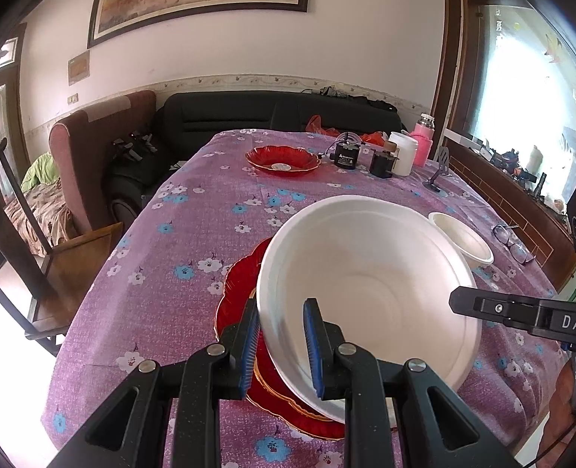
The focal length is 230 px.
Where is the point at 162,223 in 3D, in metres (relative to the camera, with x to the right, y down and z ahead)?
(-0.178, -0.017, 0.290)

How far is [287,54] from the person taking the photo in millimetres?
1345

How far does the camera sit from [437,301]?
0.140 m

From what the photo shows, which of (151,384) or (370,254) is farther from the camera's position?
(370,254)

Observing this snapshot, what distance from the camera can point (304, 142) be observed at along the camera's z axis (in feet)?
2.187

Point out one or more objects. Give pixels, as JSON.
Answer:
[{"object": "window", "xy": [526, 104]}]

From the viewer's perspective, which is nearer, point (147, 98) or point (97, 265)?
point (97, 265)

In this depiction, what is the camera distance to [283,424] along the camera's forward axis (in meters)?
0.119

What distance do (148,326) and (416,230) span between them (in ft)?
0.802

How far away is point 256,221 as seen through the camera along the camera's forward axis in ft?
1.082

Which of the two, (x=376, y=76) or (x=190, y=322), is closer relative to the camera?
(x=190, y=322)

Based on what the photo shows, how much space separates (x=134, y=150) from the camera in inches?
41.44

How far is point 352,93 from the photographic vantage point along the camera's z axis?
1.547 meters

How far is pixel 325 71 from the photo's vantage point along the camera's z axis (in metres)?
1.440

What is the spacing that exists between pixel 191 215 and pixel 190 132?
140.6cm

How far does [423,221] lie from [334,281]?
8.4 centimetres

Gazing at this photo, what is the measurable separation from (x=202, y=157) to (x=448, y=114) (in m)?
1.766

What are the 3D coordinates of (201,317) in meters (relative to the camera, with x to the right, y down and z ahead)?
(-0.081, 0.078, 0.193)
